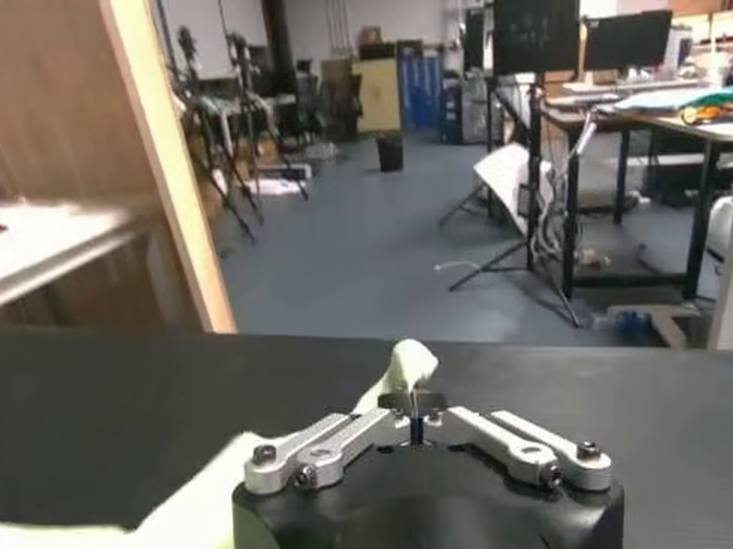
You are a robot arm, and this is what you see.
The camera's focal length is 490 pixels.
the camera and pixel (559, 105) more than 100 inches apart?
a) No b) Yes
a
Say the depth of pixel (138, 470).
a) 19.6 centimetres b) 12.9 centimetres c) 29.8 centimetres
c
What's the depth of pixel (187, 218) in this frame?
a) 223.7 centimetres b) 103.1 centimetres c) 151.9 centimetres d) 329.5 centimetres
b
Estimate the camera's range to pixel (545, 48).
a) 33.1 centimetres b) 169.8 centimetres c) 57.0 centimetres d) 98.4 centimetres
b
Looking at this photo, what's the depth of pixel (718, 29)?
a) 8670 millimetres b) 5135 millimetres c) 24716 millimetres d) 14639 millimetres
b
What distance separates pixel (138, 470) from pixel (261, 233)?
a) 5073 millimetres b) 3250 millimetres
b
